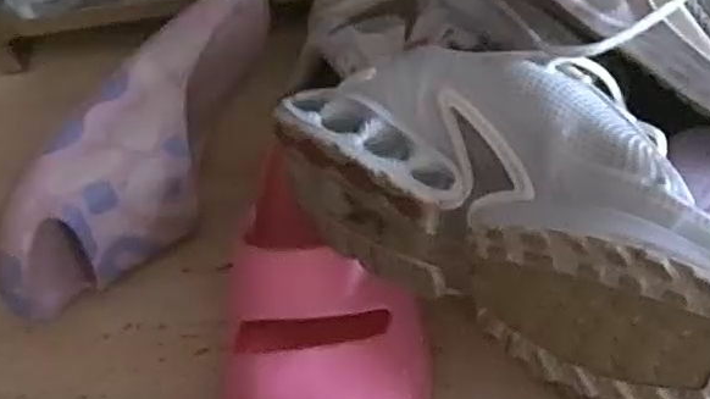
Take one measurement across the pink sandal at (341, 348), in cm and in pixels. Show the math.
Physical size ≈ 10.6 cm
Edge pixels: (229, 342), (429, 353)
Size in the image = sqrt((429 - 229)^2 + (353 - 342)^2) = 200 px
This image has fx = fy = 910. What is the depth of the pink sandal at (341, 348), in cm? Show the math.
Depth = focal length * physical size / size in the image = 910 * 10.6 / 200 = 48.2 cm
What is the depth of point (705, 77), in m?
0.403
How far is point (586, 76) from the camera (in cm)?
40.1
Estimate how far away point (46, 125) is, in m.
0.607
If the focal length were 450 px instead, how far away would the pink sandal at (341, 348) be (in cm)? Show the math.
Depth = focal length * physical size / size in the image = 450 * 10.6 / 200 = 23.9 cm
